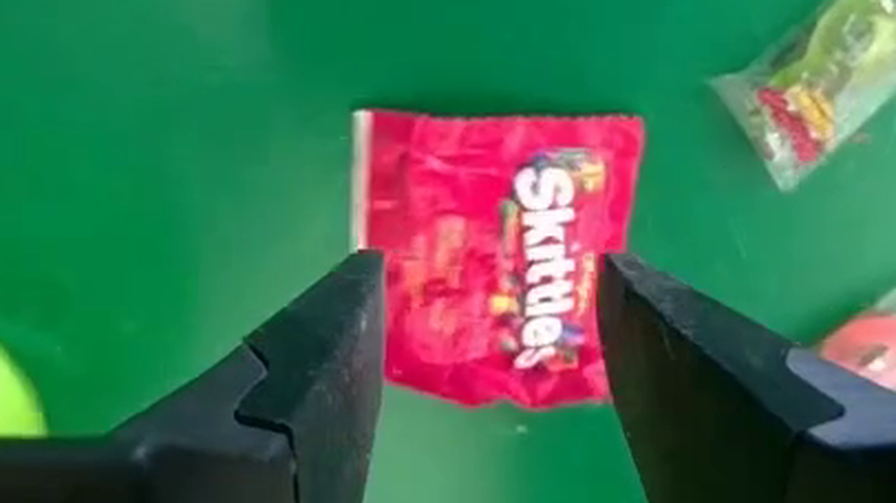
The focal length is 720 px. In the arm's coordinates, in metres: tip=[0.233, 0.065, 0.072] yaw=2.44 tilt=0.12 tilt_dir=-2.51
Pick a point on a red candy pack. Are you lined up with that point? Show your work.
Red candy pack: pixel (493, 197)
Where the gripper would land: (476, 171)
Offset right in the image ~ 0.004 m
Offset up in the image ~ -0.007 m
Image right, in the arm's axes = (cos(yaw), sin(yaw)) = (cos(2.44), sin(2.44)) = (-0.764, 0.645)
Image up, in the arm's axes = (-sin(yaw), cos(yaw)) = (-0.645, -0.764)
Move = offset right * image right + offset up * image up = 0.004 * (-0.764, 0.645) + (-0.007) * (-0.645, -0.764) = (0.001, 0.008) m
New position = tip + move = (0.233, 0.065) + (0.001, 0.008) = (0.234, 0.073) m
Distance to move = sqrt(0.001**2 + 0.008**2) = 0.008 m
Lined up (within 0.02 m)? 0.008 < 0.02, so yes
